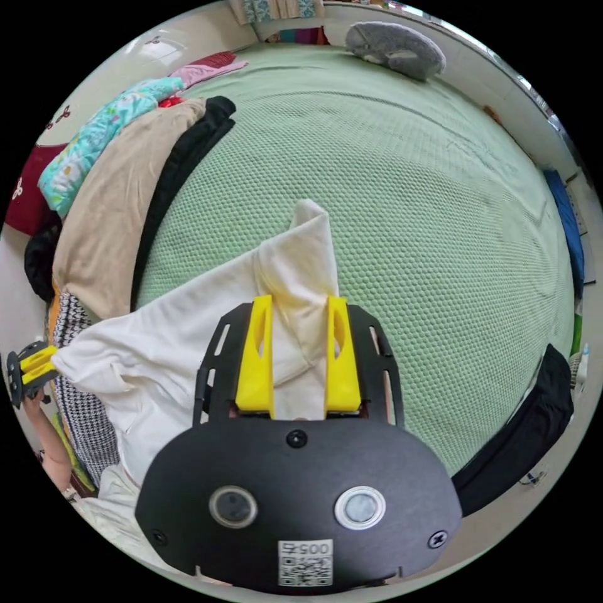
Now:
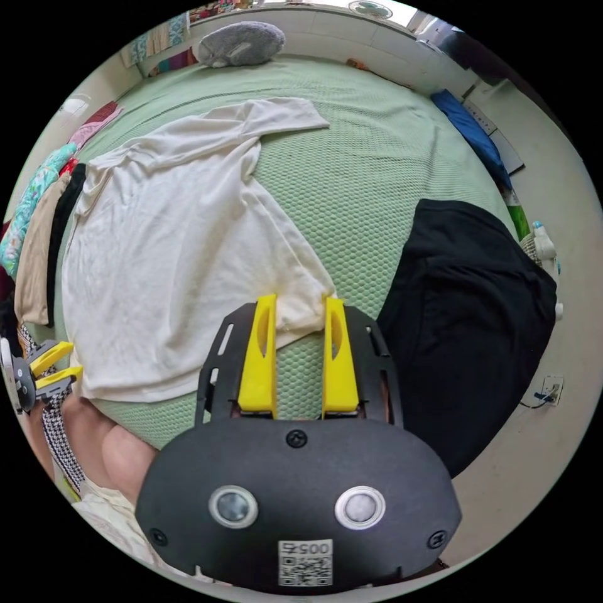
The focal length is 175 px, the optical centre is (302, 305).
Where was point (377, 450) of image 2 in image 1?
on the gripper
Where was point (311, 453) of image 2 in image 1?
on the gripper
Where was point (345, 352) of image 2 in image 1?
moved
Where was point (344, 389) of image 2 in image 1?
moved
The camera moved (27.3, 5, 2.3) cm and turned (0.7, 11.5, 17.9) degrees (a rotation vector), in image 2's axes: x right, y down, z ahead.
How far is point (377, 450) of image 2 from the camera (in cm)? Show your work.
Match in image 1: it moves with the camera, so can't triangulate
Depth by eye ≈ 4.0 cm
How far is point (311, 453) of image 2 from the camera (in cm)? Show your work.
Match in image 1: it moves with the camera, so can't triangulate
Depth by eye ≈ 4.1 cm
